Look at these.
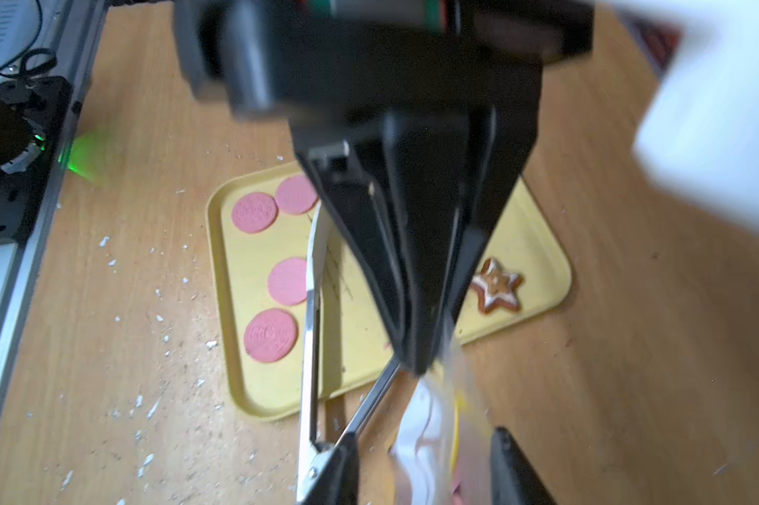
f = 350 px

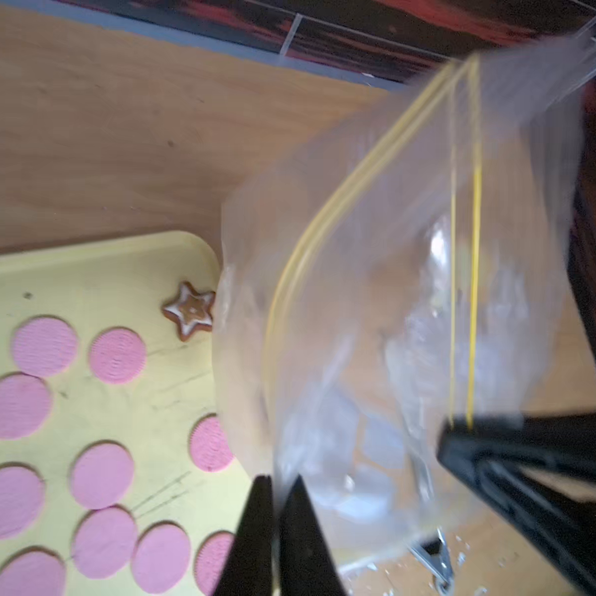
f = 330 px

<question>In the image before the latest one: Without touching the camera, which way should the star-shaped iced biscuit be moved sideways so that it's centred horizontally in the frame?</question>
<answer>left</answer>
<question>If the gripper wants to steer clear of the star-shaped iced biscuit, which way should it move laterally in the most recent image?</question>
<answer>right</answer>
